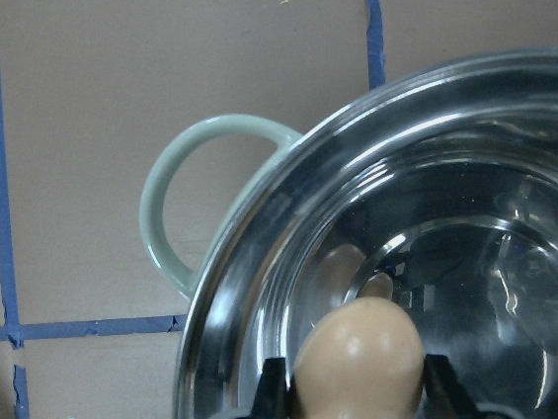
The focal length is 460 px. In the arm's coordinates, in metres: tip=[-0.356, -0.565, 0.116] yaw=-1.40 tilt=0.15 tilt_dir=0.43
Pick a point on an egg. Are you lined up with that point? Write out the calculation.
Egg: at (358, 365)
Going straight down, the gripper lands at: (354, 385)
Offset right in the image ≈ 0.002 m
Offset up in the image ≈ 0.012 m
Image right, in the arm's axes = (cos(yaw), sin(yaw)) = (cos(-1.40), sin(-1.40)) = (0.170, -0.985)
Image up, in the arm's axes = (-sin(yaw), cos(yaw)) = (0.985, 0.170)
Move = offset right × image right + offset up × image up = 0.002 × (0.170, -0.985) + 0.012 × (0.985, 0.170) = (0.012, 0.000) m
Target = tip + move = (-0.356, -0.565) + (0.012, 0.000) = (-0.344, -0.565) m
Length of the move = √(0.012² + 0.000²) = 0.012 m
Lined up (within 0.02 m)? 0.012 < 0.02, so yes
